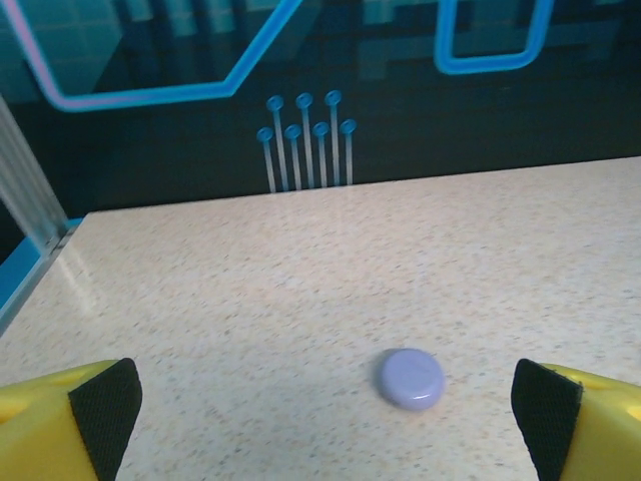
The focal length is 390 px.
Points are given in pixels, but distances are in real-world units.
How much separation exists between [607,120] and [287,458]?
0.602 m

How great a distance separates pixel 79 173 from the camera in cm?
52.5

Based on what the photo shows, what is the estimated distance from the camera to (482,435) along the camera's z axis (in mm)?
270

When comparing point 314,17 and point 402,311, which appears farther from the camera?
point 314,17

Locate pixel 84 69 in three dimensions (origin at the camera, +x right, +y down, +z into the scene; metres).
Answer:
(-0.276, -0.199, 0.451)

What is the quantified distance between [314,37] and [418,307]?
1.074 ft

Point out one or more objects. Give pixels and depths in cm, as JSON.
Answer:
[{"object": "lilac case", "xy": [412, 378], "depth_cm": 28.8}]

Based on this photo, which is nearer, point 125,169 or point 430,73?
point 430,73

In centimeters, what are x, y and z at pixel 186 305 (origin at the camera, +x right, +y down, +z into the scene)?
(-13.4, 6.6, 39.1)

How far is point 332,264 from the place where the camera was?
428 mm

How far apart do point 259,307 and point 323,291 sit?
6.5 cm

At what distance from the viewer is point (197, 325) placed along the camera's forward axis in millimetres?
370

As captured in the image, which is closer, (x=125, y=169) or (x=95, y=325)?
(x=95, y=325)

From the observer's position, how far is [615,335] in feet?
1.079

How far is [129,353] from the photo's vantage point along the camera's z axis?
1.141ft

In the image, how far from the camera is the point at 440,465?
0.842 ft

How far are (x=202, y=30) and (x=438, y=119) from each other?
1.030ft

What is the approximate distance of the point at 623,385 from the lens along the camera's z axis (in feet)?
0.255
